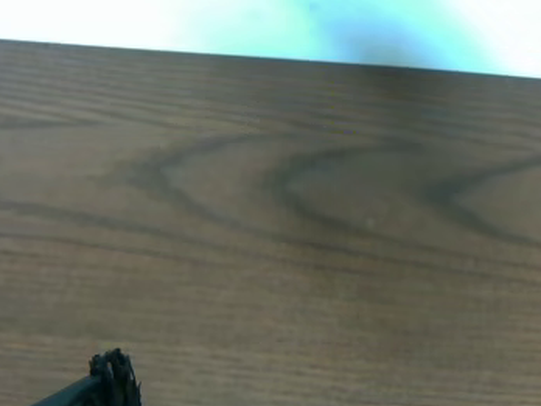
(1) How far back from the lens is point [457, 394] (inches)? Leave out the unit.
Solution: 11.2
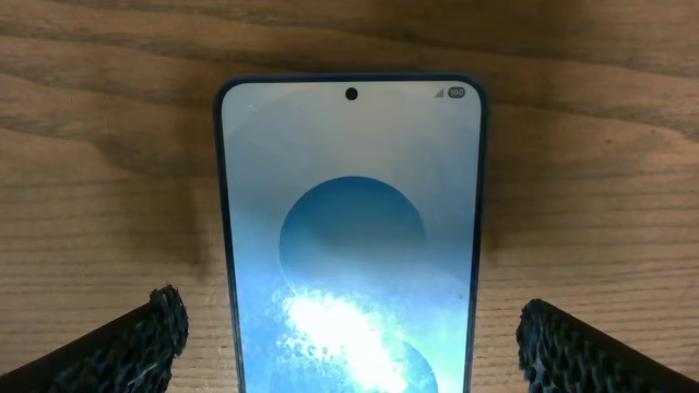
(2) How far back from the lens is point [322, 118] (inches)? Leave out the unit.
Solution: 3.9
